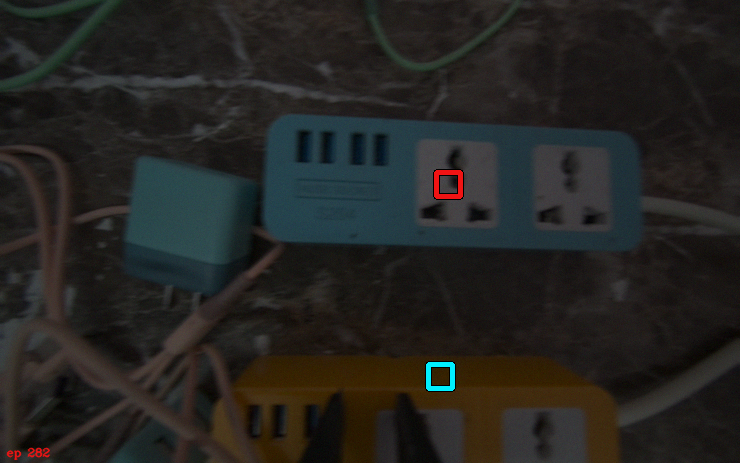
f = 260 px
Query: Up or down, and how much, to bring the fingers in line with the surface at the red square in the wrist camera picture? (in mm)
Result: 57 mm up.
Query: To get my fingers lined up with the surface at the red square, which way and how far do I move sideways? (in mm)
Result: 32 mm to the right.
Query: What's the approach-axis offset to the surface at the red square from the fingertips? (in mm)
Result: Roughly 41 mm.
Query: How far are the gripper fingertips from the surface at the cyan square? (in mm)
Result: Roughly 34 mm.
